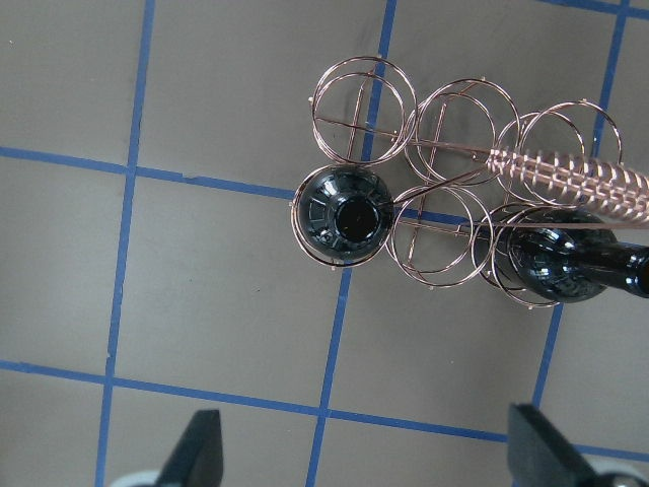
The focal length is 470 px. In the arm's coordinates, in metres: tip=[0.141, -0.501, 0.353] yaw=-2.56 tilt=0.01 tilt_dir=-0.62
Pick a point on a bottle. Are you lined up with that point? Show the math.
Bottle: at (564, 264)
Where the gripper would land: (340, 270)
Error right in the image ≈ 0.156 m
Error up in the image ≈ 0.027 m
Image right, in the arm's axes = (cos(yaw), sin(yaw)) = (cos(-2.56), sin(-2.56)) = (-0.836, -0.549)
Image up, in the arm's axes = (-sin(yaw), cos(yaw)) = (0.549, -0.836)
Move = error right × image right + error up × image up = 0.156 × (-0.836, -0.549) + 0.027 × (0.549, -0.836) = (-0.116, -0.108) m
New position = tip + move = (0.141, -0.501) + (-0.116, -0.108) = (0.025, -0.609) m
Distance to move = √((-0.116)² + (-0.108)²) = 0.158 m
Lined up (within 0.02 m)? 0.158 ≥ 0.02, so no
